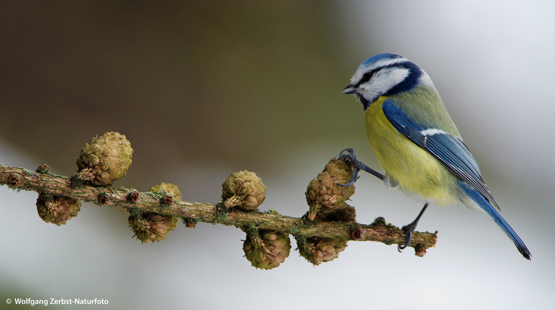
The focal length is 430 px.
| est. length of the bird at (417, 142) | 11.0 centimeters |
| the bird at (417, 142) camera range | 18.5 centimeters |
